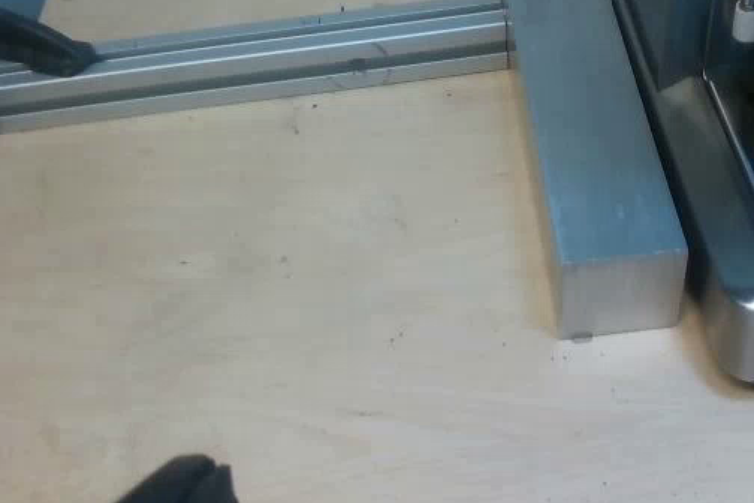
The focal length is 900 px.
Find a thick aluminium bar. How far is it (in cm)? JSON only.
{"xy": [371, 47], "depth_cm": 49.6}
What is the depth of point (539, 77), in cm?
42.7
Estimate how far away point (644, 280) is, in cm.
36.5
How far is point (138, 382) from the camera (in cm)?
39.3
